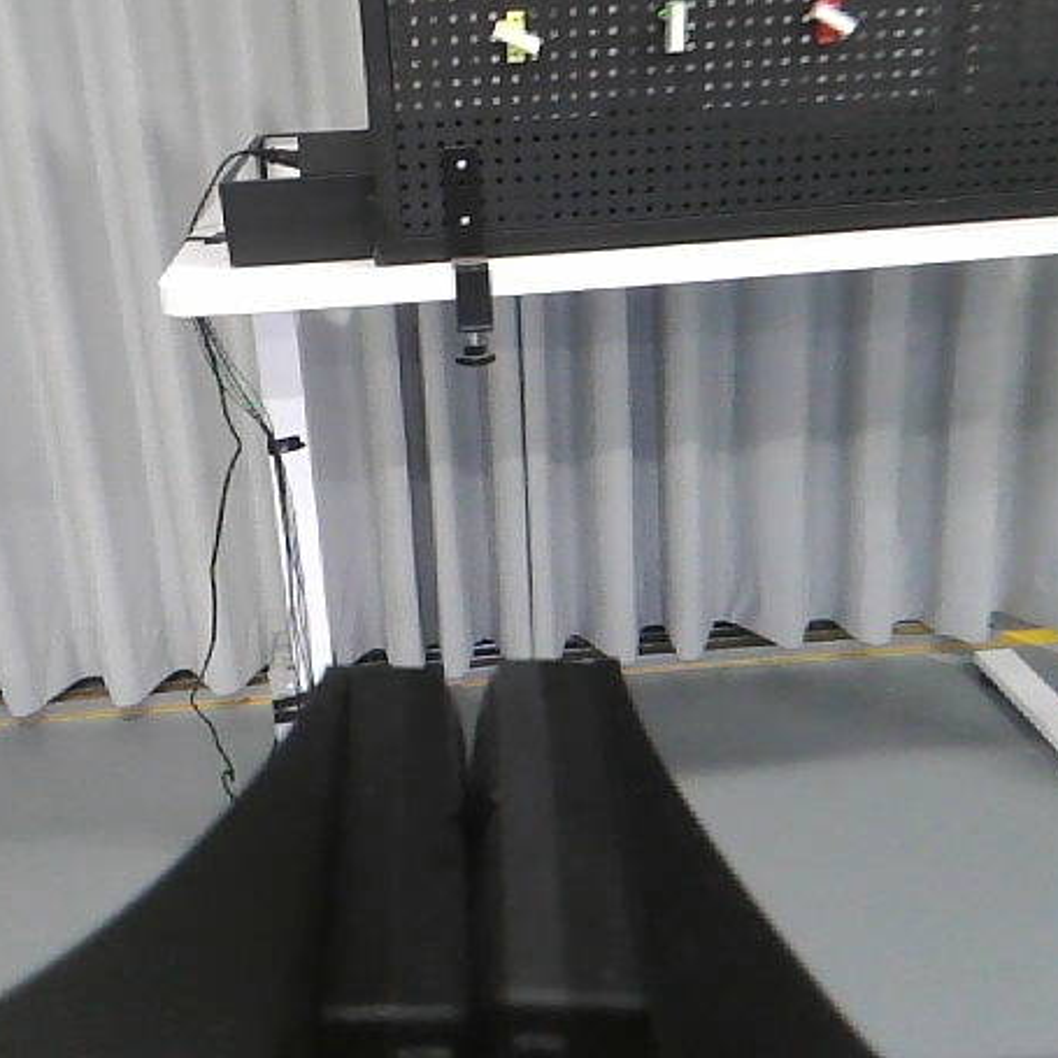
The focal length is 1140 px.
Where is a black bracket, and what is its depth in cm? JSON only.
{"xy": [461, 161], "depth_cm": 94.0}
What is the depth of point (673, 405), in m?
1.75
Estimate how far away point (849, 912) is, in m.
1.40
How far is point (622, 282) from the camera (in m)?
0.97
